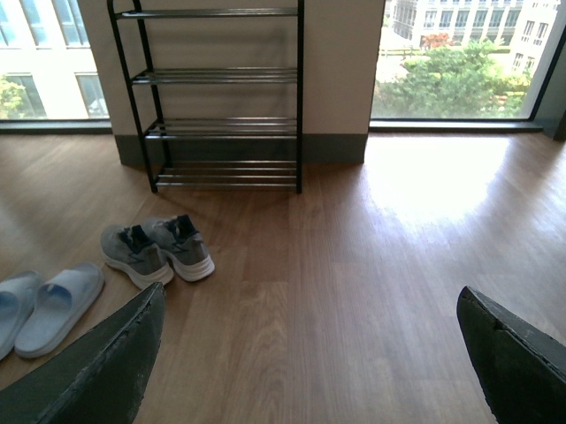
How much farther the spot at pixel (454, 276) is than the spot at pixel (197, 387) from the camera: 22.5cm.
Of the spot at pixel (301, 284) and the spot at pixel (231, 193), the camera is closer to the spot at pixel (301, 284).
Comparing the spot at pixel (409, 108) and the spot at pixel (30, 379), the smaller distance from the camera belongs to the spot at pixel (30, 379).
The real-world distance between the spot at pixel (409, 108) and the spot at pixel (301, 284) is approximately 131.5cm.
